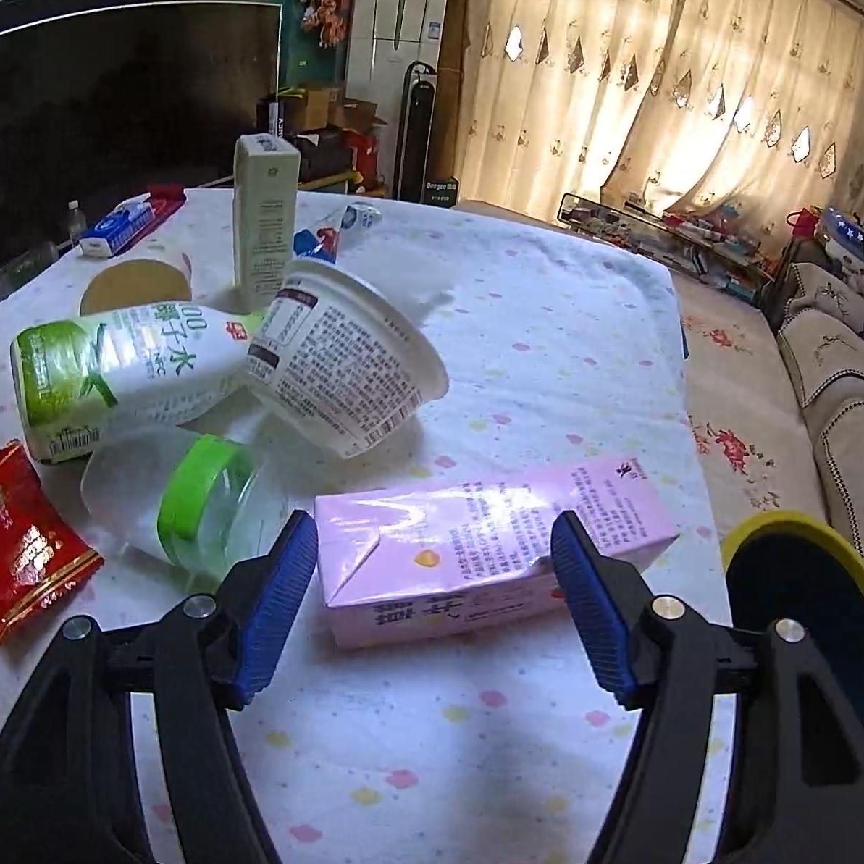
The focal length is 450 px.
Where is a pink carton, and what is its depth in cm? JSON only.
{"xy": [410, 563], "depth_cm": 12.4}
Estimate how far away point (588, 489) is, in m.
0.148
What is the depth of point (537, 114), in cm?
222.9
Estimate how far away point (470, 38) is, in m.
2.067
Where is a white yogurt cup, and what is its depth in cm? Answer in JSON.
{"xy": [337, 361], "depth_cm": 15.8}
